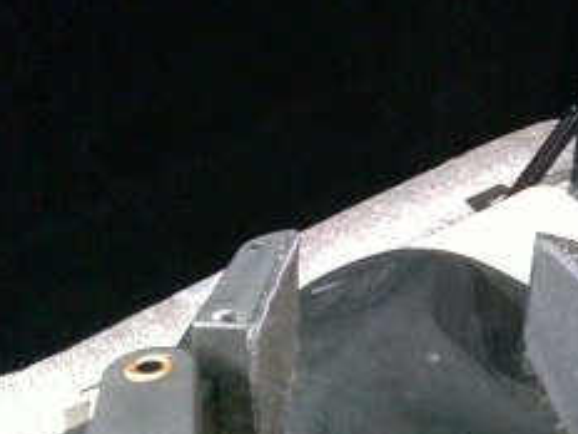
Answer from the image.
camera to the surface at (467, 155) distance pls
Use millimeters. Approx. 1414 mm.
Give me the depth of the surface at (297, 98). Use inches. Approx. 43.9 in.
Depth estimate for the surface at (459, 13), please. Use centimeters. Approx. 112.3 cm.
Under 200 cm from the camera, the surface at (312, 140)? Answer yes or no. Yes.
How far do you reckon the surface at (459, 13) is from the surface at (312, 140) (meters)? Approx. 0.413 m.
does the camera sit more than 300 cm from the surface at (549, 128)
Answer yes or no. No.
